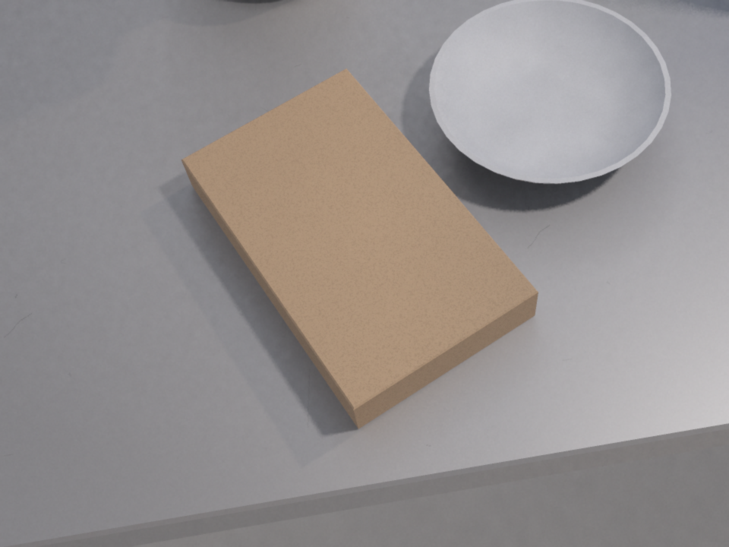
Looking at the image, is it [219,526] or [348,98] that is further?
[348,98]

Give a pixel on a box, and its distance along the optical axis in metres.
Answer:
(359, 245), 0.498 metres

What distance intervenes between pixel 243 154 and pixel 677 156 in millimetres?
238

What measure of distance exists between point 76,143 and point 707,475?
94.3cm

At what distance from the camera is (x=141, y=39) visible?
0.62m

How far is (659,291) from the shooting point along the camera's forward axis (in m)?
0.50

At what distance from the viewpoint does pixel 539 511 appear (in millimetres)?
1224

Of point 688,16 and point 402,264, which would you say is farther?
point 688,16

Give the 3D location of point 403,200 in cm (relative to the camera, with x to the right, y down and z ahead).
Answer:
(2.0, -3.8, 50.9)

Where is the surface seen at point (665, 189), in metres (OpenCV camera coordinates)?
(0.163, -0.045, 0.530)

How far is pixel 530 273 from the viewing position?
20.17 inches

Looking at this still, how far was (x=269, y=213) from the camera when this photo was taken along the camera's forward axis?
20.16 inches

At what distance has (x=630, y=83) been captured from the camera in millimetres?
553

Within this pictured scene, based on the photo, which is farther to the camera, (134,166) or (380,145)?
(134,166)

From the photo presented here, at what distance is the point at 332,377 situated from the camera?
464mm

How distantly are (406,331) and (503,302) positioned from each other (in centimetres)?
4.9

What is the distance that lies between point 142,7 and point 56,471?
1.004ft

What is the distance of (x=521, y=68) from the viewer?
57.4cm
